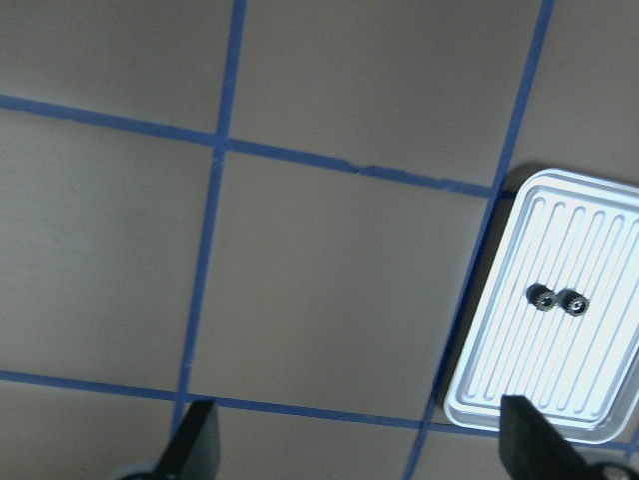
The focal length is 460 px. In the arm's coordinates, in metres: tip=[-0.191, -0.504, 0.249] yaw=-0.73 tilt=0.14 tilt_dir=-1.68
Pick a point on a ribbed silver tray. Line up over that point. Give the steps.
Ribbed silver tray: pixel (571, 234)
Spot straight below the gripper: (311, 242)
Gap right in the picture ≈ 0.238 m
Gap up in the picture ≈ -0.003 m
Picture right, in the arm's axes = (cos(yaw), sin(yaw)) = (cos(-0.73), sin(-0.73)) = (0.745, -0.667)
Picture up, in the arm's axes = (-sin(yaw), cos(yaw)) = (0.667, 0.745)
Move = gap right × picture right + gap up × picture up = 0.238 × (0.745, -0.667) + (-0.003) × (0.667, 0.745) = (0.175, -0.161) m
Goal = tip + move = (-0.191, -0.504) + (0.175, -0.161) = (-0.016, -0.665) m
Length of the move = √(0.175² + (-0.161)²) = 0.238 m
Lined up before moving (within 0.02 m)? 0.238 ≥ 0.02, so no
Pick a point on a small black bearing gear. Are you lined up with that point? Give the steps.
Small black bearing gear: pixel (540, 295)
Spot straight below the gripper: (311, 242)
Gap right in the picture ≈ 0.209 m
Gap up in the picture ≈ -0.058 m
Picture right, in the arm's axes = (cos(yaw), sin(yaw)) = (cos(-0.73), sin(-0.73)) = (0.745, -0.667)
Picture up, in the arm's axes = (-sin(yaw), cos(yaw)) = (0.667, 0.745)
Move = gap right × picture right + gap up × picture up = 0.209 × (0.745, -0.667) + (-0.058) × (0.667, 0.745) = (0.117, -0.183) m
Goal = tip + move = (-0.191, -0.504) + (0.117, -0.183) = (-0.074, -0.687) m
Length of the move = √(0.117² + (-0.183)²) = 0.217 m
Lined up (within 0.02 m)? 0.217 ≥ 0.02, so no
